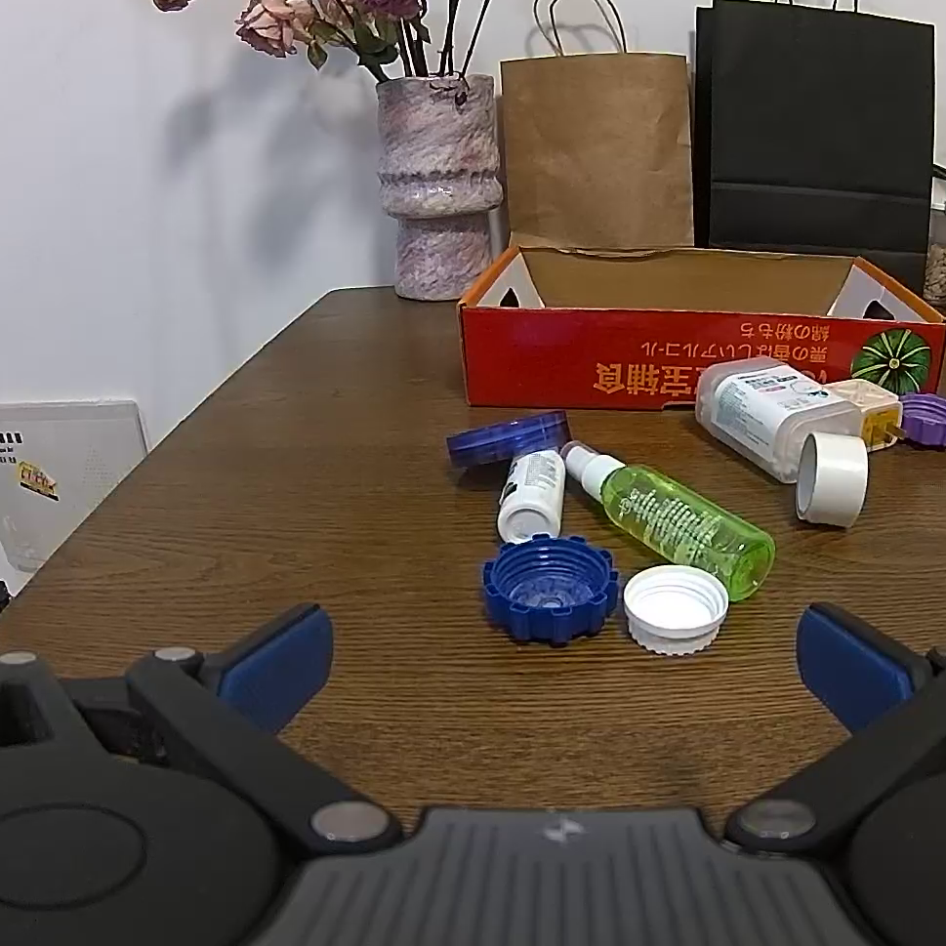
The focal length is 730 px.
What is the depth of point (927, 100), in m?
0.655
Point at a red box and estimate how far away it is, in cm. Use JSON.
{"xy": [556, 325], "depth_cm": 45.9}
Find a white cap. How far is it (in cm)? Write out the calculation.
Pixel: (833, 467)
Edges: (827, 525), (836, 434)
Size in pixels = sqrt((836 - 827)^2 + (525 - 434)^2) = 91 px
True size ≈ 4.4 cm
Depth = focal length * true size / size in pixels = 730 * 4.4 / 91 = 35.3 cm
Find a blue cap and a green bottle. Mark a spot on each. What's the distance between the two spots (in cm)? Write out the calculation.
Blue cap: pixel (551, 590), depth ≈ 28.6 cm
Green bottle: pixel (659, 511), depth ≈ 31.4 cm
Difference across the image ≈ 5.5 cm
Depth difference = 31.4 - 28.6 = 2.8 cm
Total distance = sqrt(difference across the image^2 + depth difference^2) = sqrt(5.5^2 + 2.8^2) = 6.2 cm
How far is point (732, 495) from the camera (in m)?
0.379
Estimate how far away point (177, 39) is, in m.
0.732
